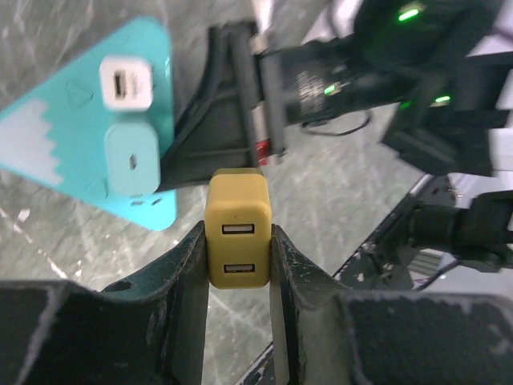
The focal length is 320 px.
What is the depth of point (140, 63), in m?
0.17
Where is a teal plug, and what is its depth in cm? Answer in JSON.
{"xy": [132, 156], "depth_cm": 17.8}
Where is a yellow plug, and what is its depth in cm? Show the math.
Pixel: (238, 209)
Endpoints: (205, 228), (271, 228)
Apparent size = 271 − 205 = 66 px
True size ≈ 2.6 cm
Distance = focal length × true size / apparent size = 320 × 2.6 / 66 = 12.6 cm
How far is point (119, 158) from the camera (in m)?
0.17
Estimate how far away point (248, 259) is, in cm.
12.4
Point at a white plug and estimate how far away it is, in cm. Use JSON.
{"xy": [125, 84], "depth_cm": 16.8}
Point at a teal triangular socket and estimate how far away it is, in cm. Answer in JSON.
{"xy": [63, 136], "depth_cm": 19.8}
